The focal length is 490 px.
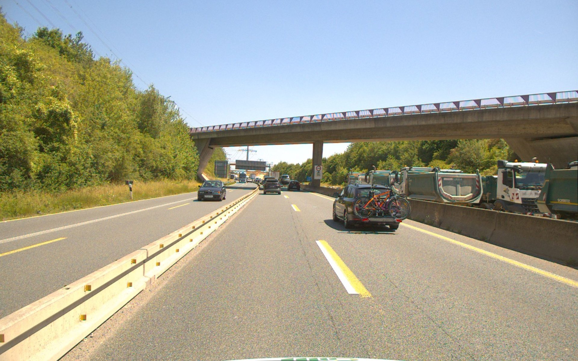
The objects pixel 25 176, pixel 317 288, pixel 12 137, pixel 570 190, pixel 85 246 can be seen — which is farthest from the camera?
pixel 25 176

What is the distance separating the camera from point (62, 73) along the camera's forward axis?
4492cm

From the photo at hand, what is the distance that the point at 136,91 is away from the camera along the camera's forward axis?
67661 mm

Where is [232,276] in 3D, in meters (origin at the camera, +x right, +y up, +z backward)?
(-0.96, -1.48, -7.60)

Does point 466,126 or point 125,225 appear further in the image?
point 466,126

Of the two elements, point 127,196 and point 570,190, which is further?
point 127,196

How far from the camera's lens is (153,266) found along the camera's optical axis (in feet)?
24.1

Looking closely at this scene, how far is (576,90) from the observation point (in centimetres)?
4175

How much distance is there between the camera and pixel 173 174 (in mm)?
62893

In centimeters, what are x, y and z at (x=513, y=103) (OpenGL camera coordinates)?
(2142, 685, -4737)

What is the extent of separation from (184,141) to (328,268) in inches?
2907

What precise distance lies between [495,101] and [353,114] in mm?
19545

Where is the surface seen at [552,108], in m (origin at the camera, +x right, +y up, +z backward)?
(22.90, 5.85, -43.05)

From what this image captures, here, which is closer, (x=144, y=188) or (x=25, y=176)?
(x=25, y=176)

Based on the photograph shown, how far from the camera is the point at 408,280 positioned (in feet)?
24.9

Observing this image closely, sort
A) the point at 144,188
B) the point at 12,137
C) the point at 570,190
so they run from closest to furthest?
the point at 570,190 → the point at 12,137 → the point at 144,188

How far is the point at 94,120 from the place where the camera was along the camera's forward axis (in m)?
34.0

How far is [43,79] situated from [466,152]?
212ft

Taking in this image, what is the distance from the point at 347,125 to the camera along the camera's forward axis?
209 feet

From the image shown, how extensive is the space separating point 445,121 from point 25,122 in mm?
40684

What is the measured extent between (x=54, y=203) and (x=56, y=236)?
11284 mm

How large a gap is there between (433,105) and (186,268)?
161 ft

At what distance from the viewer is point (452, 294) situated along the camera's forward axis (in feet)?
21.8
